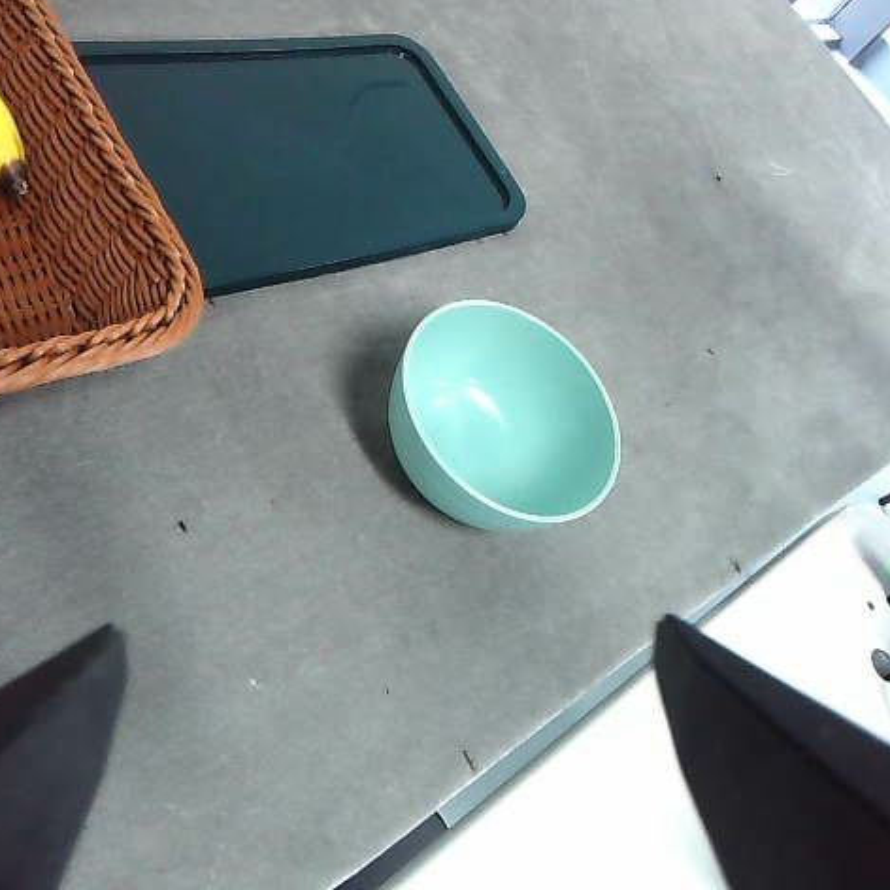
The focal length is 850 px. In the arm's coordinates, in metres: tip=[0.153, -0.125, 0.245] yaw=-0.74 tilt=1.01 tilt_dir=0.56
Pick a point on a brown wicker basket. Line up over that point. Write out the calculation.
Brown wicker basket: at (87, 272)
Going straight down, the gripper lands at: (146, 871)
Gap right in the image ≈ -0.067 m
Gap up in the image ≈ 0.227 m
Image right, in the arm's axes = (cos(yaw), sin(yaw)) = (cos(-0.74), sin(-0.74)) = (0.738, -0.674)
Image up, in the arm's axes = (-sin(yaw), cos(yaw)) = (0.674, 0.738)
Move = gap right * image right + gap up * image up = -0.067 * (0.738, -0.674) + 0.227 * (0.674, 0.738) = (0.104, 0.213) m
Goal = tip + move = (0.153, -0.125) + (0.104, 0.213) = (0.257, 0.088) m
Distance to move = sqrt(0.104^2 + 0.213^2) = 0.237 m
Lined up before the move (within 0.02 m)? 0.237 >= 0.02, so no
